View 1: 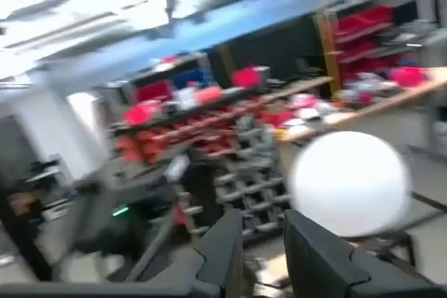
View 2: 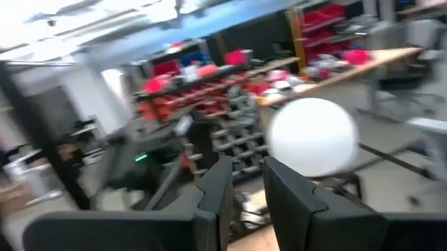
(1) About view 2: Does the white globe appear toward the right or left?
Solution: Right
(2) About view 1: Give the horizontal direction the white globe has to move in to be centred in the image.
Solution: Left
